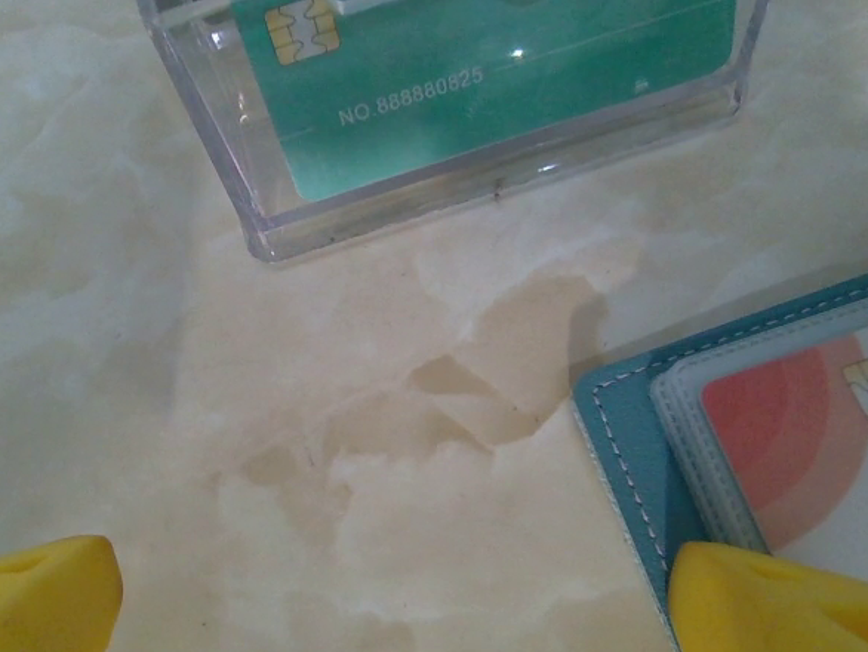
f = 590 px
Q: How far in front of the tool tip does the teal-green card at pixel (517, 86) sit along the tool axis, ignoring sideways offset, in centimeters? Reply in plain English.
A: In the pointing direction, the distance still to close between the jaws and the teal-green card at pixel (517, 86) is 4.9 cm.
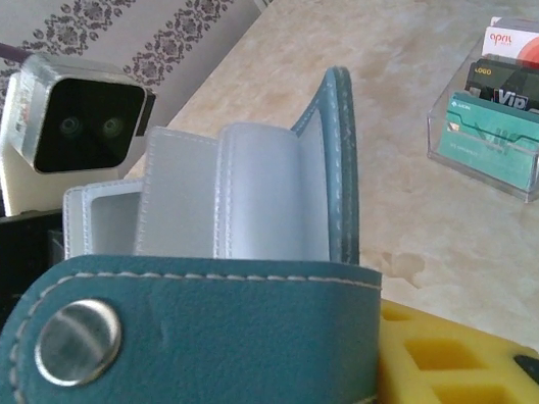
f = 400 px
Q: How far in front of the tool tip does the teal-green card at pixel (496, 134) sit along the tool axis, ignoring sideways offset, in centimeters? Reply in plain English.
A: In the pointing direction, the distance still to close between the jaws and the teal-green card at pixel (496, 134) is 24.0 cm.
